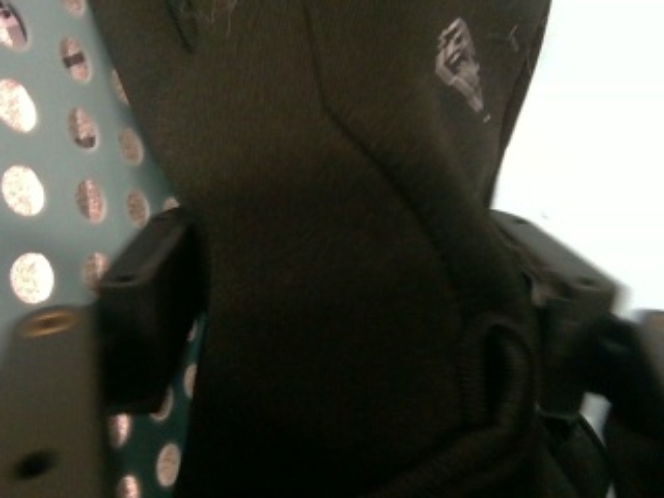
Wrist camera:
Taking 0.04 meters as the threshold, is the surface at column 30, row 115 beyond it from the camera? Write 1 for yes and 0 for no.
1

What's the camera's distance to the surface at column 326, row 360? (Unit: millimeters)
76 millimeters

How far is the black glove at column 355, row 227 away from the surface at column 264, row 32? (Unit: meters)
0.038 meters

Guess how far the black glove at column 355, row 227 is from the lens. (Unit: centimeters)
7.7 centimeters

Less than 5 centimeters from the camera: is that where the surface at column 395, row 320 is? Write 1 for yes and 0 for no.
0

